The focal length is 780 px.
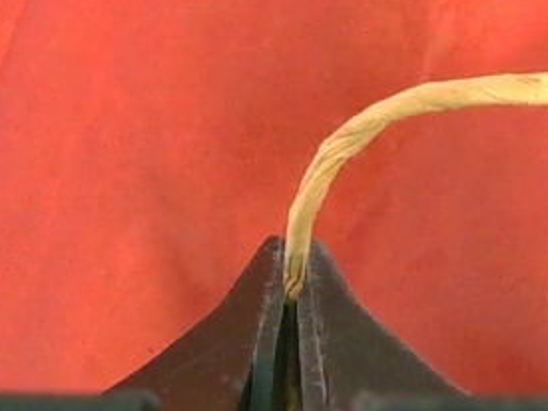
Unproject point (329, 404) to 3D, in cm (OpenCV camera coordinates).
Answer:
(0.5, 1.9, 7.6)

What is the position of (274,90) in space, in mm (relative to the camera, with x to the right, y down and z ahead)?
(0, -27, 184)

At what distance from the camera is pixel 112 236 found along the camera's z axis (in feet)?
0.624

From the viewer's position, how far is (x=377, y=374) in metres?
0.085

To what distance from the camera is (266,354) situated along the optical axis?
0.092 m

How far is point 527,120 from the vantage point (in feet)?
0.505

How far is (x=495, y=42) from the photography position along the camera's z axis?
16.2 cm

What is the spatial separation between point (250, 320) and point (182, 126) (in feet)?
0.311

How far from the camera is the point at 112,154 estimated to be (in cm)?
19.3

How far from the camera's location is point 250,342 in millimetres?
95

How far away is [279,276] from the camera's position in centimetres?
12.4

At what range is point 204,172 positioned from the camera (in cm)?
18.8

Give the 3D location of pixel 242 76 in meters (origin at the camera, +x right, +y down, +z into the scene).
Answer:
(-0.008, -0.031, 0.187)
